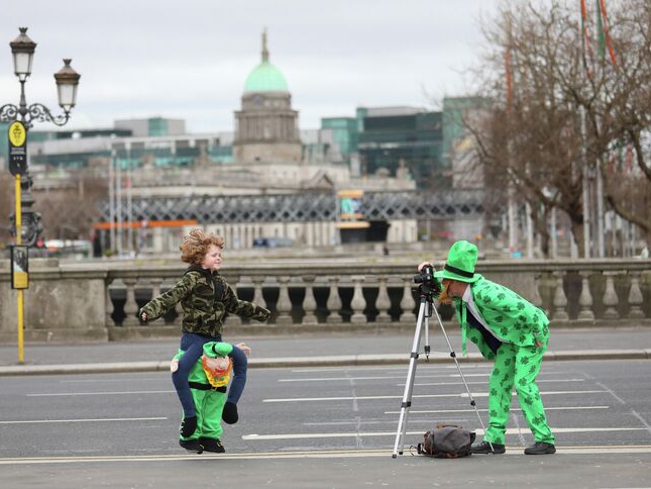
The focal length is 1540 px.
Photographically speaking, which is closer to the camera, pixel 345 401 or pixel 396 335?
pixel 345 401

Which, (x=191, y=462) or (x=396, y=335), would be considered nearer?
(x=191, y=462)

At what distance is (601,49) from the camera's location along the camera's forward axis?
41.0m

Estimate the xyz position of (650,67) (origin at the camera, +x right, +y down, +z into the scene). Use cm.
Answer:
(835, -455, 3956)

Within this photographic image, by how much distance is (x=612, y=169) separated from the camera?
5026 cm

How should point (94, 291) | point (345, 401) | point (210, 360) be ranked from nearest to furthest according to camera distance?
point (210, 360)
point (345, 401)
point (94, 291)

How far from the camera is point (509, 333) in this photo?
34.9 feet

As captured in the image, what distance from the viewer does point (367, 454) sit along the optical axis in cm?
1147

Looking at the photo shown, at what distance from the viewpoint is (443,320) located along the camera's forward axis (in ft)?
83.5

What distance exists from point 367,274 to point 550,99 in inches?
801

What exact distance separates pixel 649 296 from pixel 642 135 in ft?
64.6

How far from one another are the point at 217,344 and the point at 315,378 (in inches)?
312

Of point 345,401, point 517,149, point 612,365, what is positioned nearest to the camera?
point 345,401

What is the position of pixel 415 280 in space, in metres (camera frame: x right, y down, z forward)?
(0.63, 0.25, 10.73)

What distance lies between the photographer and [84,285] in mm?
24490

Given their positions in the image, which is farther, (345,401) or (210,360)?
(345,401)

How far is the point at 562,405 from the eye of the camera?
1487cm

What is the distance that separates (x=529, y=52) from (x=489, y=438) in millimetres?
33197

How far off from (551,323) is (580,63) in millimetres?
21232

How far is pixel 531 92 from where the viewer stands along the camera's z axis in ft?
149

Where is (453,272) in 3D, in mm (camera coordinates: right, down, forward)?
(884, 192, 10604)

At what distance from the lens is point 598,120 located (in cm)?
4437

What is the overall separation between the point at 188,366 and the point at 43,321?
14278mm
